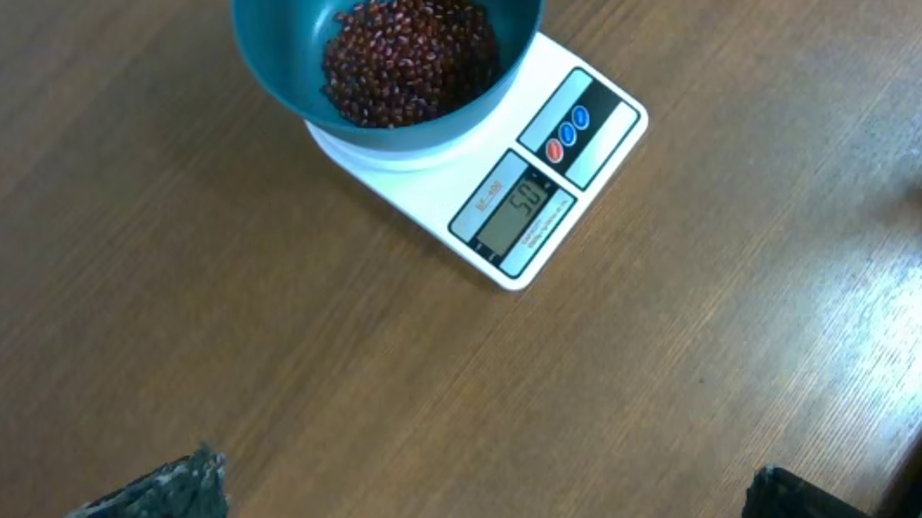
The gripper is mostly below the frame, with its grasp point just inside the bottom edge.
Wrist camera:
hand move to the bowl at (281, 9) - 12.4cm to the left, 7.7cm up, 29.7cm forward.
